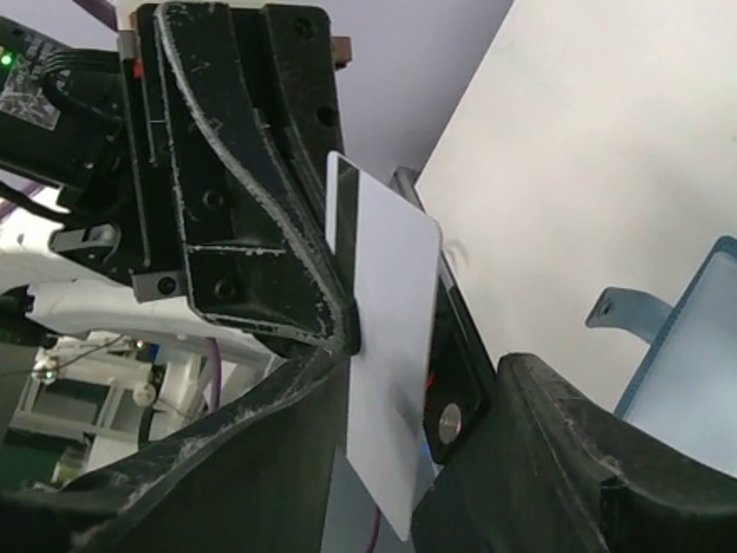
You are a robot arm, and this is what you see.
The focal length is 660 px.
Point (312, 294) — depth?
About 178 mm.
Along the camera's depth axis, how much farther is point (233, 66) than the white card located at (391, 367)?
About 53 mm.
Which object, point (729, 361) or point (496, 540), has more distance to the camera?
Point (496, 540).
